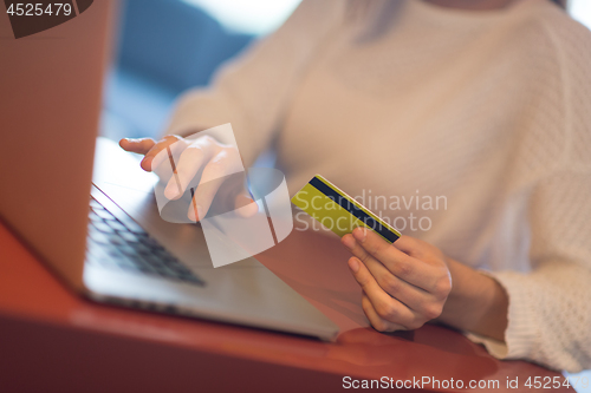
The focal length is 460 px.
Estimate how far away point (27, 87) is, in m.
0.373
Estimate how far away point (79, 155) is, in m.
0.339
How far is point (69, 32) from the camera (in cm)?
35.7
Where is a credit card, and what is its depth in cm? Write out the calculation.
Pixel: (339, 210)
Endpoints: (299, 190), (397, 237)
Apparent size = sqrt((397 - 299)**2 + (237 - 190)**2) = 109 px
Physical size ~ 9.2 cm
Depth = focal length * physical size / apparent size = 460 * 9.2 / 109 = 38.8 cm
